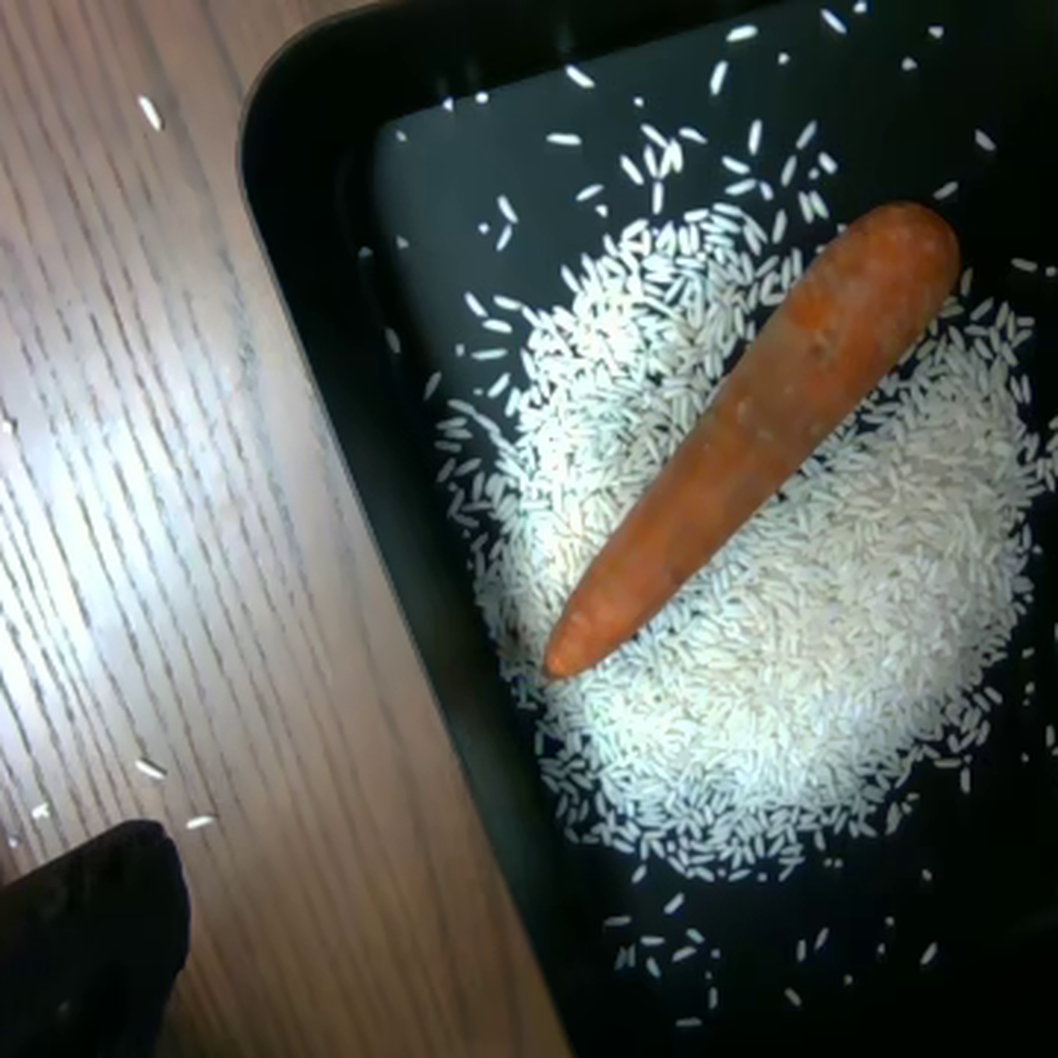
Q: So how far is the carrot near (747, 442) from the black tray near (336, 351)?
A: 0.087 m
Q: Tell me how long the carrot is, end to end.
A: 0.130 m
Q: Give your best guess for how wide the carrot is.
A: 0.023 m
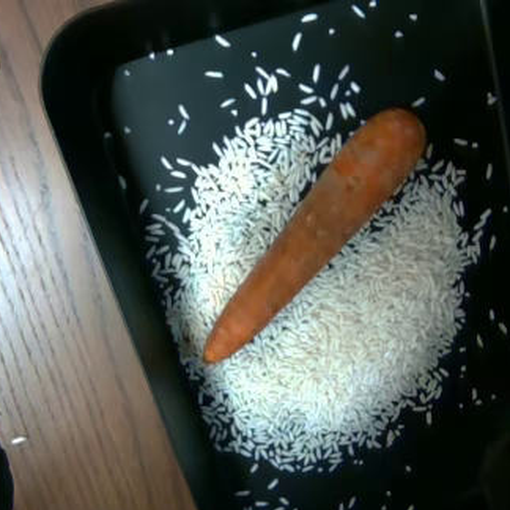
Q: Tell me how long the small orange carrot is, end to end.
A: 0.123 m
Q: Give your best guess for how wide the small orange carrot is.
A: 0.023 m
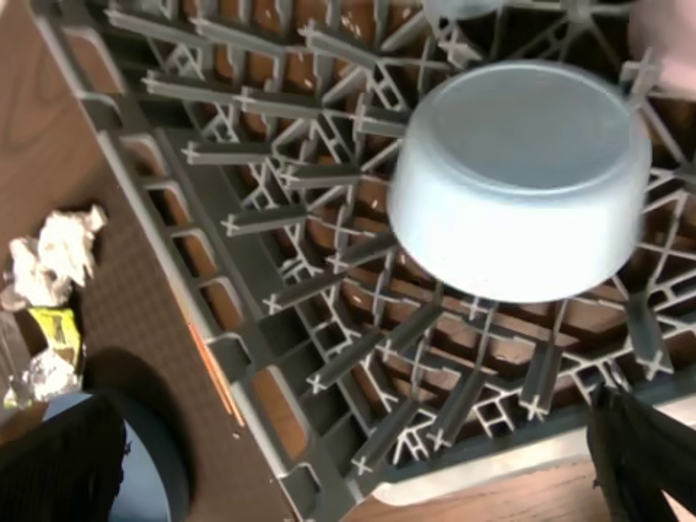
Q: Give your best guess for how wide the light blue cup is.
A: 0.102 m
